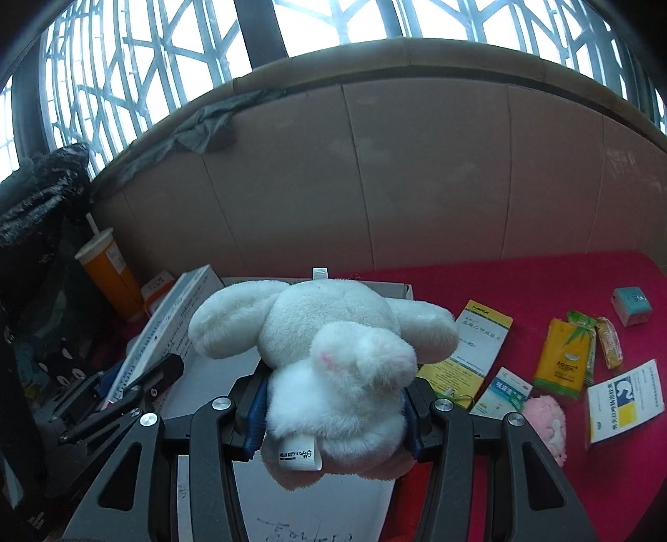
Prompt: Depth estimate for the white plush rabbit seen at (329, 355), please.
Response: 7.5 cm

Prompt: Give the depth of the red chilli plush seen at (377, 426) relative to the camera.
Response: I can't answer that: there isn't a red chilli plush in the photo.

Prompt: Could you check which is nearer to the camera, point (369, 332) or point (255, 163)?
Response: point (369, 332)

Prompt: Between point (369, 212) and point (286, 386), which is at greater depth?
Response: point (369, 212)

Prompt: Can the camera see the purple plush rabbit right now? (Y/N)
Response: N

Prompt: Looking at this photo, what's the depth of the red cloth seen at (542, 284)?
Response: 26.3 cm

